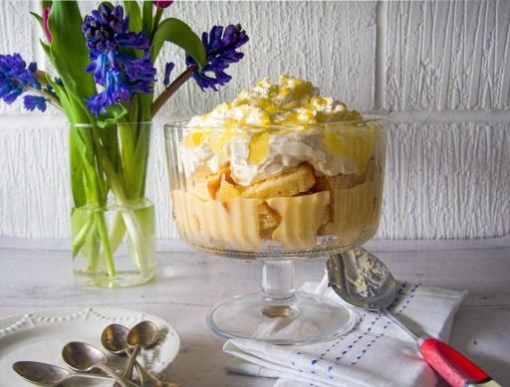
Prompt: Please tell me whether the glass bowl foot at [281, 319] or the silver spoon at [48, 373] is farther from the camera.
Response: The glass bowl foot.

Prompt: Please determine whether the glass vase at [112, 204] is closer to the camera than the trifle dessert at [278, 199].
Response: No.

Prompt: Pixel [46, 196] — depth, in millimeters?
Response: 953 mm.

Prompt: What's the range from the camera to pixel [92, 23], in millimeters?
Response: 657 mm.

